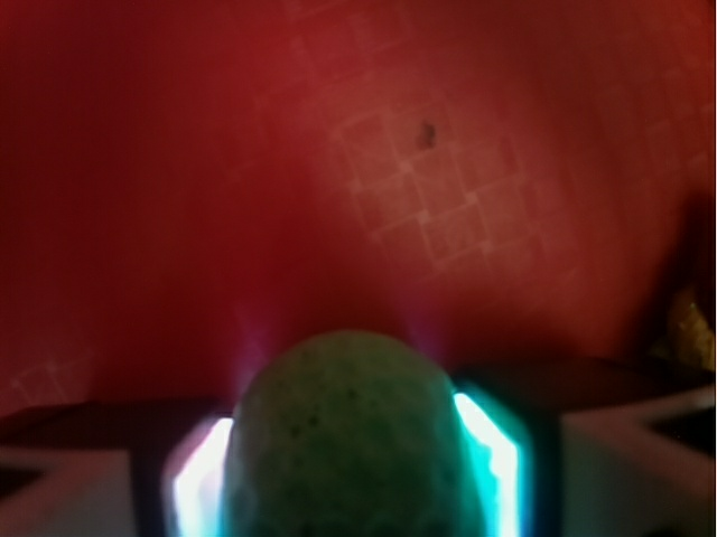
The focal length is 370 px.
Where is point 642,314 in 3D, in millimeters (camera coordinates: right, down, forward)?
(63, 9, 72)

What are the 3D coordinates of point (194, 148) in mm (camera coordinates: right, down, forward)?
(-26, -22, 64)

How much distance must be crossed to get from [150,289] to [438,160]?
0.191 ft

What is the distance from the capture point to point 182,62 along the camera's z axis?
0.200ft

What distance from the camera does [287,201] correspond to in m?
0.066

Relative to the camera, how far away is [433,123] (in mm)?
64

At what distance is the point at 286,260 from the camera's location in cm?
6.8

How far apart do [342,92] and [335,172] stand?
1.4cm

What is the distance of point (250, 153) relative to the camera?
64 millimetres

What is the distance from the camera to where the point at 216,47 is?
0.061m

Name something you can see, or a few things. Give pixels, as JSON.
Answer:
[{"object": "ball", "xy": [348, 437]}]

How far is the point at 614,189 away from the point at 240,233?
2.80 inches

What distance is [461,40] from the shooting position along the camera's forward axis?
62 mm

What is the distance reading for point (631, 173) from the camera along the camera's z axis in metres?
0.067
